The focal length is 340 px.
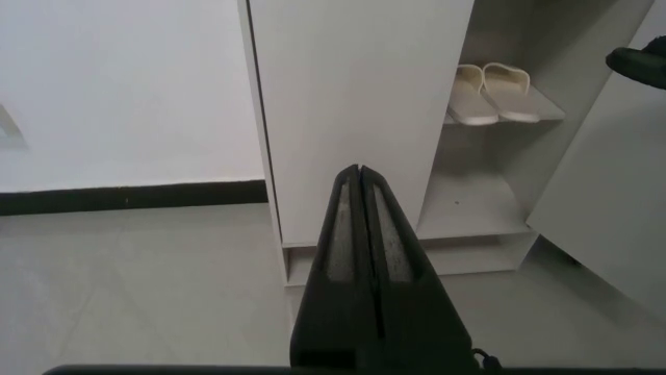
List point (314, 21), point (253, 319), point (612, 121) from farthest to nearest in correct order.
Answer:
point (253, 319)
point (612, 121)
point (314, 21)

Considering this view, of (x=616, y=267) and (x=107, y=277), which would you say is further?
(x=107, y=277)

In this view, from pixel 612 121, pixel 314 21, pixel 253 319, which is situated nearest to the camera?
pixel 314 21

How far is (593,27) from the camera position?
49.7 cm

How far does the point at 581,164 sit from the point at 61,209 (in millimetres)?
1112

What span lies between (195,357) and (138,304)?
0.18 metres

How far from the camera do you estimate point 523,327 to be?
26.00 inches

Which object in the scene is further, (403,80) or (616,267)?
(616,267)

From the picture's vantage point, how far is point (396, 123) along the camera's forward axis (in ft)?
1.50

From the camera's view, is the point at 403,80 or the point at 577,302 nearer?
the point at 403,80

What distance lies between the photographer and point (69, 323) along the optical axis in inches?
25.97

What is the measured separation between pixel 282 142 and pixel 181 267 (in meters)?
0.46

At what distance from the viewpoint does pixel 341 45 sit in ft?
1.24

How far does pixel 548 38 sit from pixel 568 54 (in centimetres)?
6.5

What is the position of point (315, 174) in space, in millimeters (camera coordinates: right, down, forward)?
(-23, -25, 496)

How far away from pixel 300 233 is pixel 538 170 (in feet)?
1.51

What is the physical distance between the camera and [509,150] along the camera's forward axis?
72.5 centimetres

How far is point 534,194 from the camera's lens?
64.5 centimetres

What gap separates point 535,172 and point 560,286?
0.28m

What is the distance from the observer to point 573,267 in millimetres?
761

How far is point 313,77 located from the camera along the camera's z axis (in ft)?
1.30

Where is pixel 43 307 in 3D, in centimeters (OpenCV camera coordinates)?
(-58.3, 23.5, 68.2)

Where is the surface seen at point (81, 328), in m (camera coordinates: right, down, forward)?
(-0.484, 0.265, 0.653)
